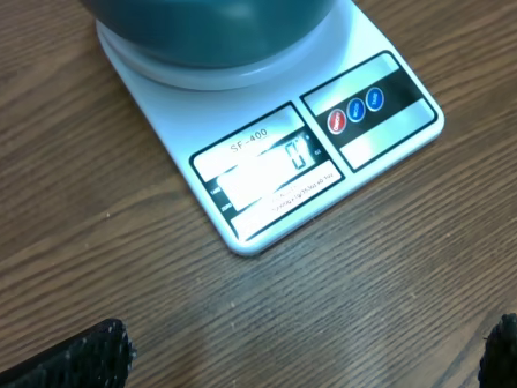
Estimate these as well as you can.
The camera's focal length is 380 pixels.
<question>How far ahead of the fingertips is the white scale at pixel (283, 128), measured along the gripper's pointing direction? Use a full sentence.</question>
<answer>Along the gripper's pointing direction, the white scale at pixel (283, 128) lies ahead of the fingertips by 13.9 cm.</answer>
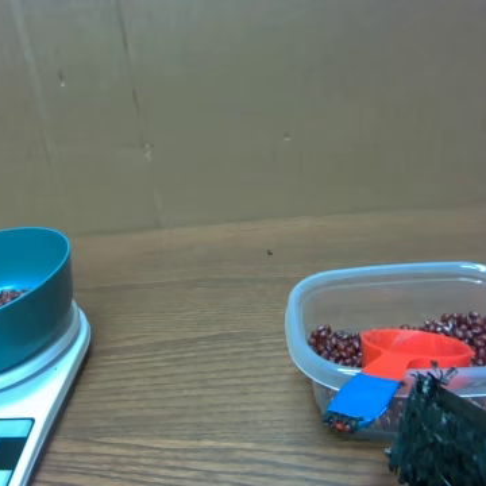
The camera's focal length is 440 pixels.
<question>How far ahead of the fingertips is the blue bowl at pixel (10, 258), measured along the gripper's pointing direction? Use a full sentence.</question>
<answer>Along the gripper's pointing direction, the blue bowl at pixel (10, 258) lies ahead of the fingertips by 32.1 cm.</answer>
